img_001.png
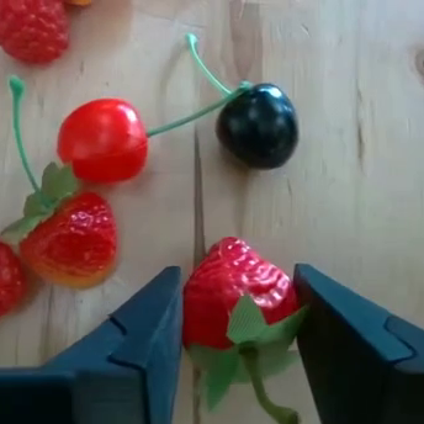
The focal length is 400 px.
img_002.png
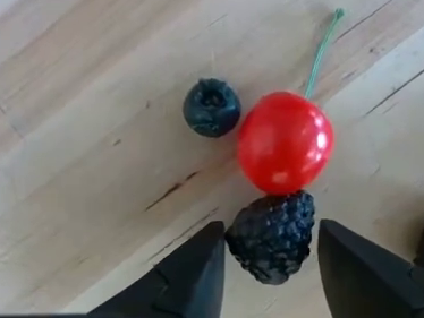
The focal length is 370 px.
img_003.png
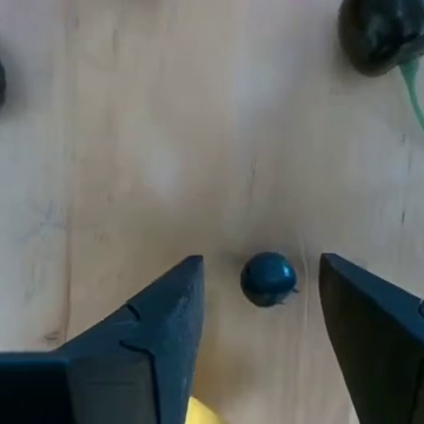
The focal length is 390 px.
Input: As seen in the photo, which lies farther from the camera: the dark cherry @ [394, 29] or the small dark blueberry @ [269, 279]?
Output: the small dark blueberry
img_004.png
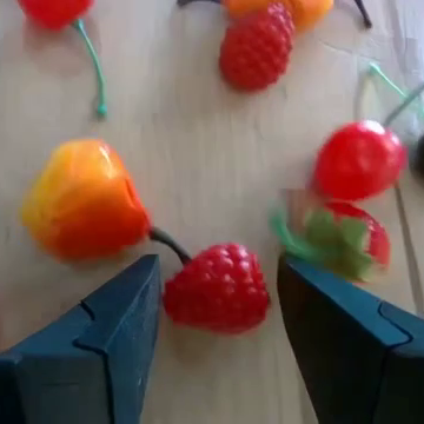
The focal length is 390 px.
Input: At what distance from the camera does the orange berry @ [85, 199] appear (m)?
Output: around 0.089 metres
